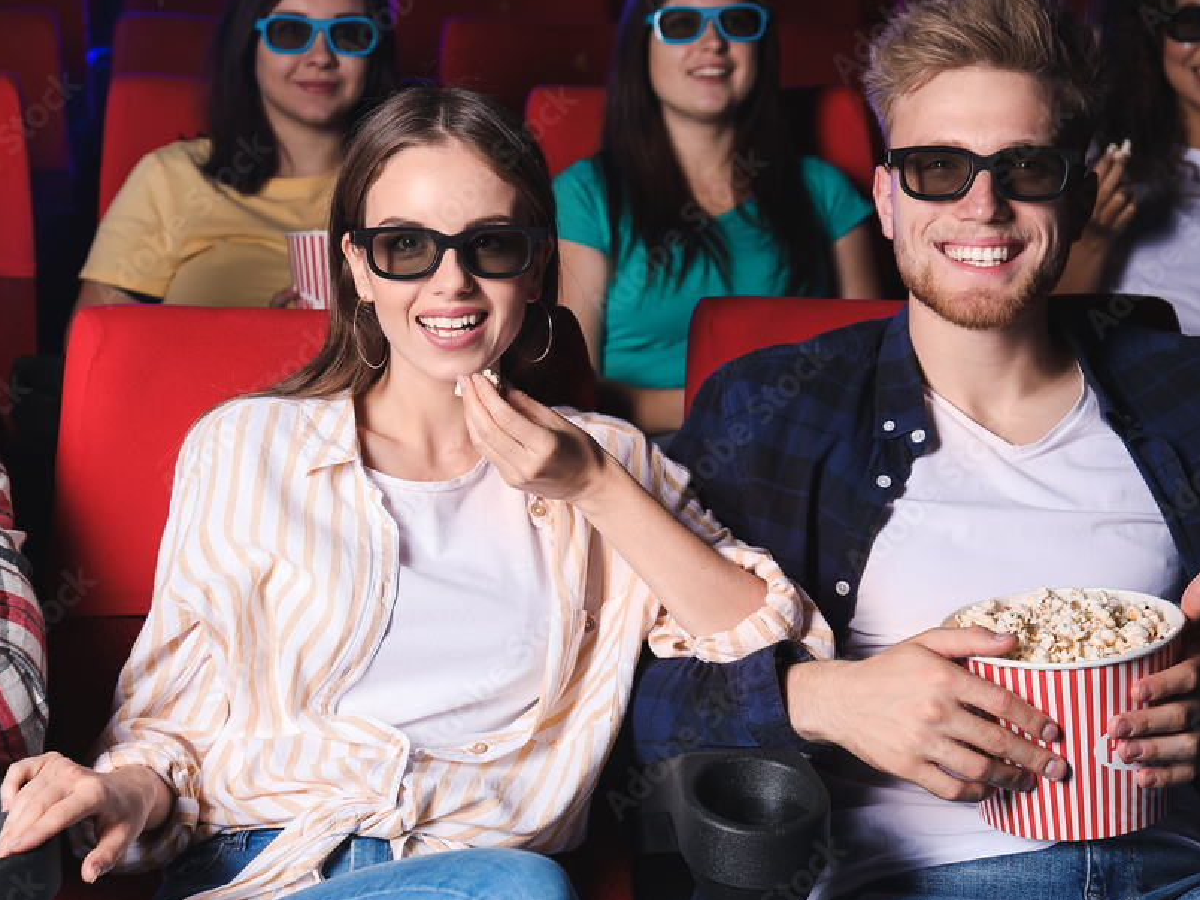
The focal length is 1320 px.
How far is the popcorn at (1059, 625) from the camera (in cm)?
96.3
